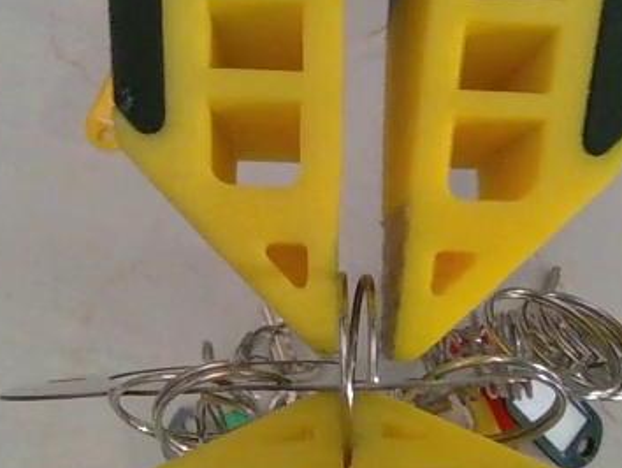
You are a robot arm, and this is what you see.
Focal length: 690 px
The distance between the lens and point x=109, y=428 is 10.6 inches.
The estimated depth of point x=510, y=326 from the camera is 9.6 inches.
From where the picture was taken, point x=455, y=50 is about 3.0 inches away.
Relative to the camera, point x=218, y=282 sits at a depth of 10.7 inches.
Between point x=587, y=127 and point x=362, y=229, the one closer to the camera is point x=587, y=127.
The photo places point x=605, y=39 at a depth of 3.0 inches.
